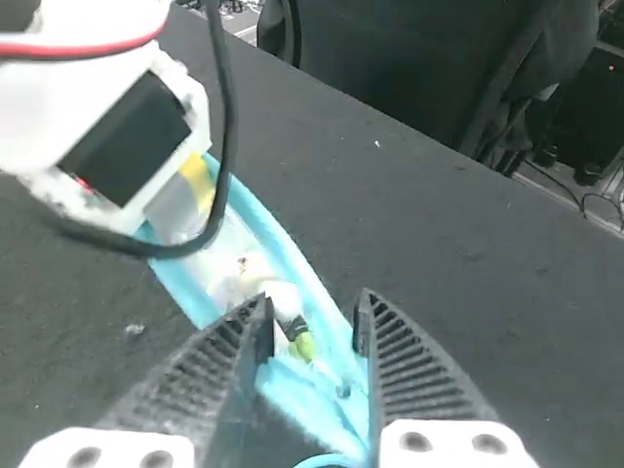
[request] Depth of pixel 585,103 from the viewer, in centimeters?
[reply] 134.1
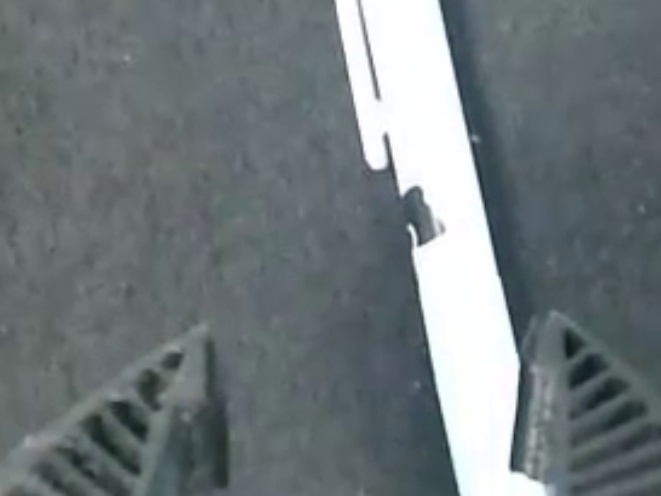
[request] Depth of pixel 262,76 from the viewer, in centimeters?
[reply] 16.3
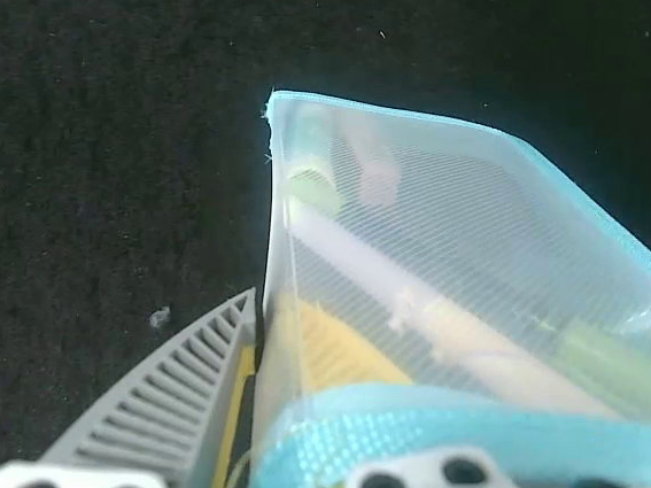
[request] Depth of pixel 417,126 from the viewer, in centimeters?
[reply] 26.6
